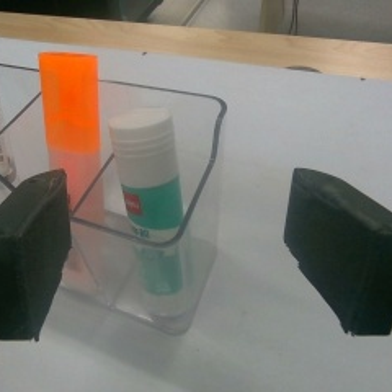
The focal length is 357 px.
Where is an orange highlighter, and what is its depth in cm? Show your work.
Pixel: (71, 105)
Edges: (45, 132), (101, 128)
Size in the image = sqrt((101 - 45)**2 + (132 - 128)**2) = 56 px
Real size ~ 2.5 cm
Depth = focal length * real size / size in the image = 357 * 2.5 / 56 = 15.9 cm
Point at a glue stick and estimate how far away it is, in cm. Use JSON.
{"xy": [148, 164], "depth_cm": 13.8}
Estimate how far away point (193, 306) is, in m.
0.18
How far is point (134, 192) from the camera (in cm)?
14.5
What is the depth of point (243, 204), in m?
0.23
